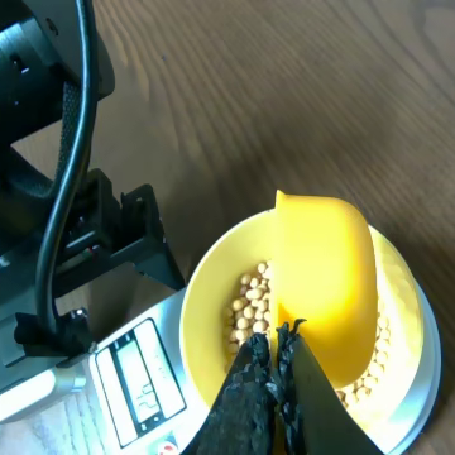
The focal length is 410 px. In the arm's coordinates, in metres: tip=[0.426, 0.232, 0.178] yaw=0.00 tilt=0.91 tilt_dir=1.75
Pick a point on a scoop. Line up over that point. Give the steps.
Scoop: pixel (326, 278)
Spot straight below the gripper: (328, 409)
Error right in the picture ≈ 0.017 m
Error up in the picture ≈ 0.024 m
Picture right, in the arm's axes = (cos(yaw), sin(yaw)) = (cos(0.00), sin(0.00)) = (1.000, 0.000)
Picture up, in the arm's axes = (-sin(yaw), cos(yaw)) = (0.000, 1.000)
Move = error right · picture right + error up · picture up = 0.017 · (1.000, 0.000) + 0.024 · (0.000, 1.000) = (0.017, 0.024) m
Goal = tip + move = (0.426, 0.232) + (0.017, 0.024) = (0.443, 0.256) m
Length of the move = √(0.017² + 0.024²) = 0.029 m
Lined up before the move (within 0.02 m)? 0.029 ≥ 0.02, so no
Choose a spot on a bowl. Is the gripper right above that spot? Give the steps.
Bowl: pixel (204, 297)
Spot straight below the gripper: (328, 409)
Error right in the picture ≈ -0.058 m
Error up in the picture ≈ 0.054 m
Picture right, in the arm's axes = (cos(yaw), sin(yaw)) = (cos(0.00), sin(0.00)) = (1.000, 0.000)
Picture up, in the arm's axes = (-sin(yaw), cos(yaw)) = (0.000, 1.000)
Move = error right · picture right + error up · picture up = -0.058 · (1.000, 0.000) + 0.054 · (0.000, 1.000) = (-0.058, 0.054) m
Goal = tip + move = (0.426, 0.232) + (-0.058, 0.054) = (0.368, 0.286) m
Length of the move = √((-0.058)² + 0.054²) = 0.079 m
Lined up (within 0.02 m)? 0.079 ≥ 0.02, so no
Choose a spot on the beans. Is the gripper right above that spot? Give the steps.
Beans: pixel (254, 303)
Spot straight below the gripper: (328, 409)
Error right in the picture ≈ -0.035 m
Error up in the picture ≈ 0.055 m
Picture right, in the arm's axes = (cos(yaw), sin(yaw)) = (cos(0.00), sin(0.00)) = (1.000, 0.000)
Picture up, in the arm's axes = (-sin(yaw), cos(yaw)) = (0.000, 1.000)
Move = error right · picture right + error up · picture up = -0.035 · (1.000, 0.000) + 0.055 · (0.000, 1.000) = (-0.035, 0.055) m
Goal = tip + move = (0.426, 0.232) + (-0.035, 0.055) = (0.391, 0.287) m
Length of the move = √((-0.035)² + 0.055²) = 0.065 m
Lined up (within 0.02 m)? 0.065 ≥ 0.02, so no
